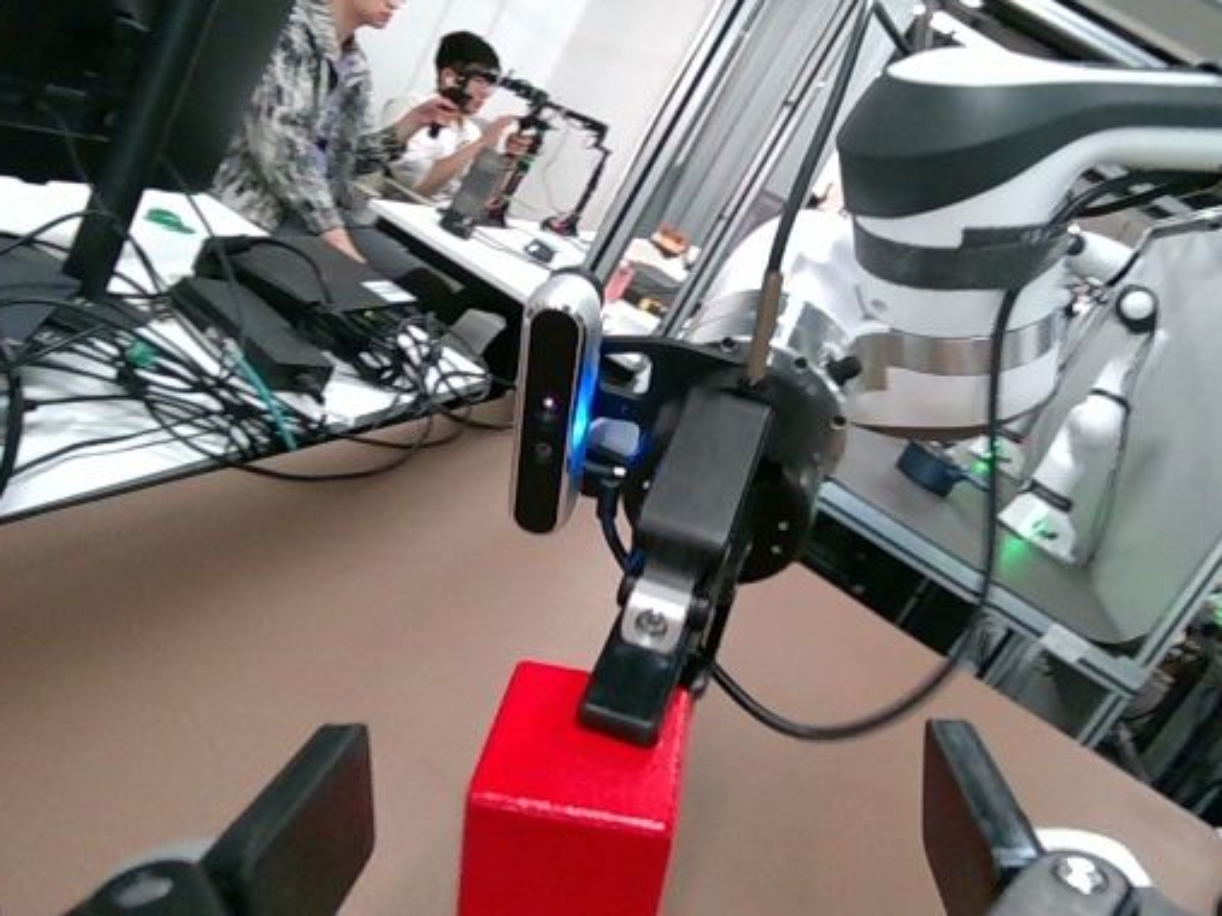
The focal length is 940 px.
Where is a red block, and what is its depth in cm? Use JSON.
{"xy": [570, 823], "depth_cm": 28.1}
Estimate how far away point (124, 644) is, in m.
0.564
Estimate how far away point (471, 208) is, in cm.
243.3
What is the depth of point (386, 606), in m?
0.745
